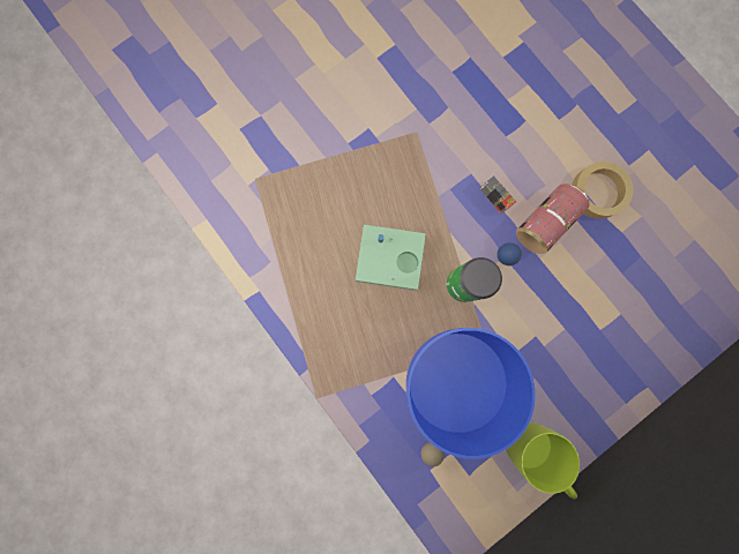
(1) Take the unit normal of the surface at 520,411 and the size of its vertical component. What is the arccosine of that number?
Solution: 87 deg
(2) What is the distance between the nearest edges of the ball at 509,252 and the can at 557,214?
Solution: 1.6 cm
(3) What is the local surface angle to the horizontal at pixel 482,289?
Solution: 0 deg
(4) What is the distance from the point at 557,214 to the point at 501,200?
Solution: 9.7 cm
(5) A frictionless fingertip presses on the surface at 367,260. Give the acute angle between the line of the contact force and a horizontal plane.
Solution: 90 deg
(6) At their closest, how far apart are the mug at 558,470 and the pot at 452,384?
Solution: 2.0 cm
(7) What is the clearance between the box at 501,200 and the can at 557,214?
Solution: 3.5 cm
